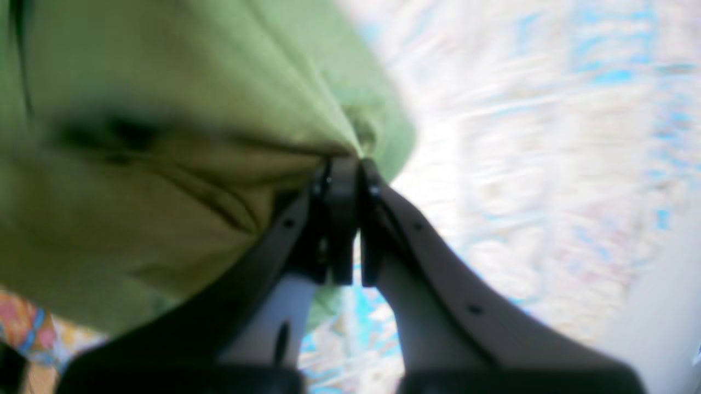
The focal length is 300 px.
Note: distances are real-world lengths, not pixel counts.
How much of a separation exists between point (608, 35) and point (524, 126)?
0.313 feet

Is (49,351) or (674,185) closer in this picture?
(49,351)

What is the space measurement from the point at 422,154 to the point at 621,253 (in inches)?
9.47

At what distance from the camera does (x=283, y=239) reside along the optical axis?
0.258ft

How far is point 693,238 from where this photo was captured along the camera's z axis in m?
0.315

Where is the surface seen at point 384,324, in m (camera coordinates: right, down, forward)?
(0.027, 0.099, 0.234)

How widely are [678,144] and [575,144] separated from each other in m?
0.129

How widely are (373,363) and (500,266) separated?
0.431ft

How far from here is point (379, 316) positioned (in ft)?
0.760

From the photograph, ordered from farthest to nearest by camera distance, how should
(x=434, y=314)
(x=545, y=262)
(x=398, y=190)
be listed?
(x=545, y=262) → (x=398, y=190) → (x=434, y=314)

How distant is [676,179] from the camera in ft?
0.938

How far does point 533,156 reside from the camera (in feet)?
0.772

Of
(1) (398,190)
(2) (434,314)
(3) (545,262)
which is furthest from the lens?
(3) (545,262)

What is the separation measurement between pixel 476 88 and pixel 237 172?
168mm

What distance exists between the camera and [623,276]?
295mm

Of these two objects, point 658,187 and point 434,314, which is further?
point 658,187

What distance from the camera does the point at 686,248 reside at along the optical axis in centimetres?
31.5

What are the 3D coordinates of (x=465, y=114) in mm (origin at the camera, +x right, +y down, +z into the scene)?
(81, -59, 212)

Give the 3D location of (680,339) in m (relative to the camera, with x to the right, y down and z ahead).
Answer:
(0.391, 0.168, 0.347)

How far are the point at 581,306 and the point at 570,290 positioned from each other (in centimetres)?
2.7

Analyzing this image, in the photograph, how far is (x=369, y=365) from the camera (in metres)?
0.238

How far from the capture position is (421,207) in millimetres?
221

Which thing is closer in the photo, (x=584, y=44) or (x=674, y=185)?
(x=584, y=44)
